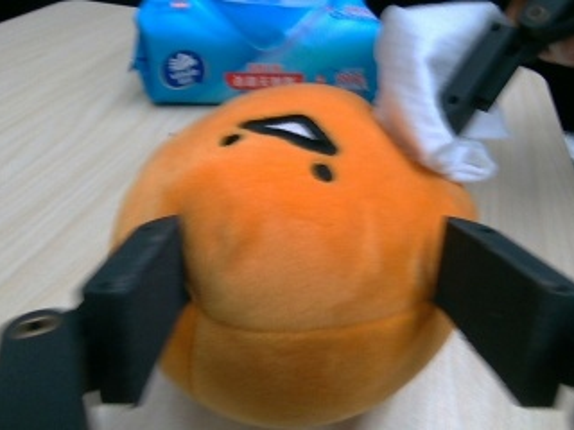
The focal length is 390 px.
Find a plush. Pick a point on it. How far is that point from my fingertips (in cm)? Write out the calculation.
Where the fingertips would meet: pixel (309, 241), depth ≈ 11.4 cm
Plush: pixel (311, 326), depth ≈ 8.0 cm
Ahead = object depth − fingertip depth = 8.0 − 11.4 = -3.4 cm
Right of the fingertips ≈ -0.2 cm
Down from the fingertips ≈ 1.5 cm
Total distance = √(ahead² + right² + down²) = √((-3.4)² + (-0.2)² + 1.5²) = 3.7 cm
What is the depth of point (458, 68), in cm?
12.5
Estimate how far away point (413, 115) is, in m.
0.120
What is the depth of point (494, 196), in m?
0.250
